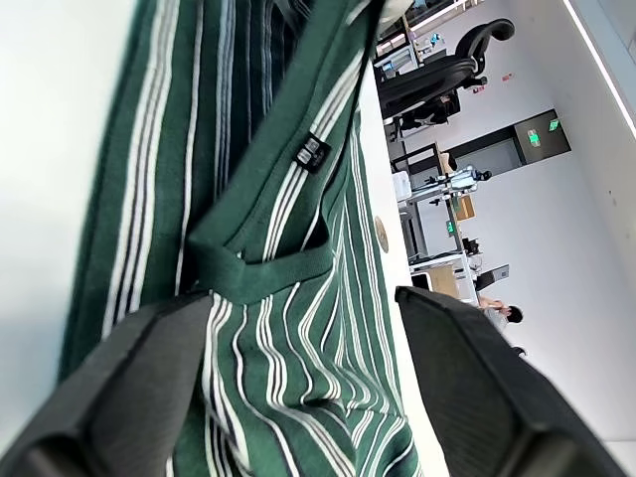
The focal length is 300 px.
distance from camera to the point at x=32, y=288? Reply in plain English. The scene depth at the point at x=32, y=288 is 8.8 cm.
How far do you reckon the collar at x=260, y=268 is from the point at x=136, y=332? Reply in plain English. The 3D distance between the collar at x=260, y=268 and the point at x=136, y=332 comes to 6.9 cm.
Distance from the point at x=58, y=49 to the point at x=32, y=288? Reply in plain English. The direct distance between the point at x=32, y=288 and the point at x=58, y=49 works out to 8.8 cm.
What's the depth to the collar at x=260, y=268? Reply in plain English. In camera coordinates, the collar at x=260, y=268 has a depth of 13.2 cm.
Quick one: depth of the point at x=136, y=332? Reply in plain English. Measured from the camera, the point at x=136, y=332 is 6.7 cm away.
